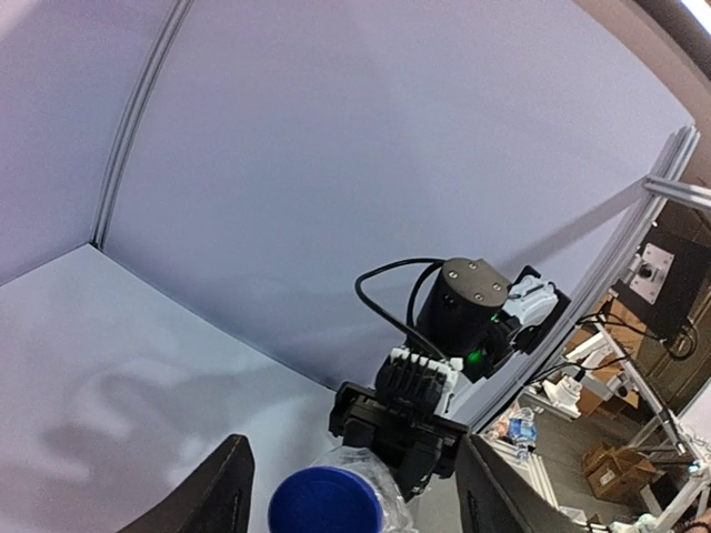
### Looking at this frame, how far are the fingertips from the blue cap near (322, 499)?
15 millimeters

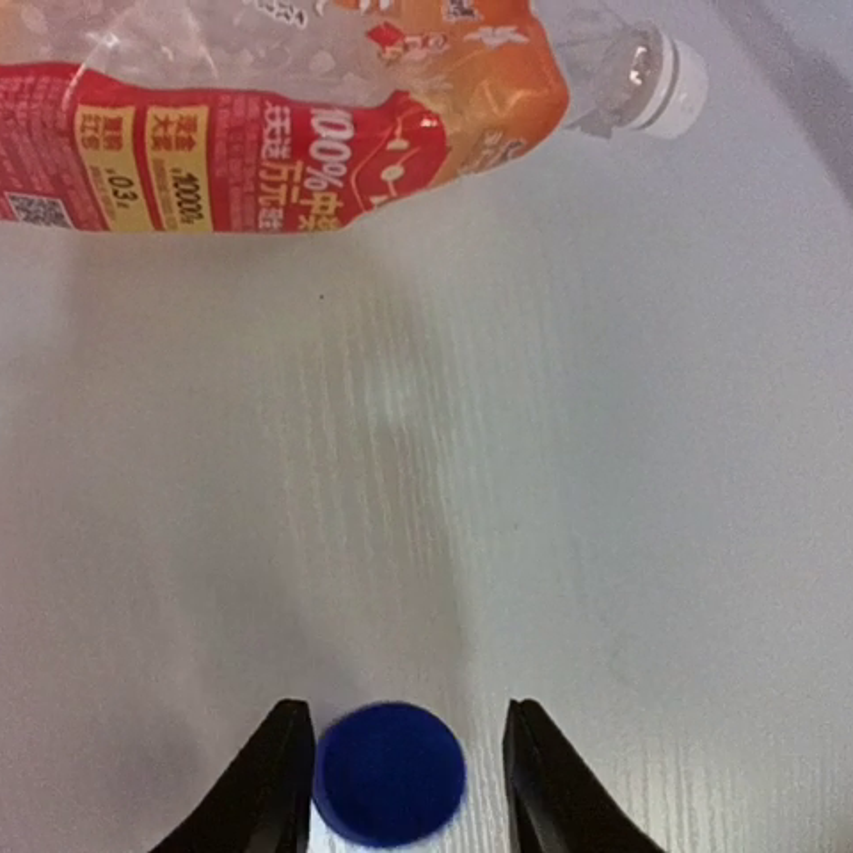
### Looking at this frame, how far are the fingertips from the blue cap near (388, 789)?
11 millimeters

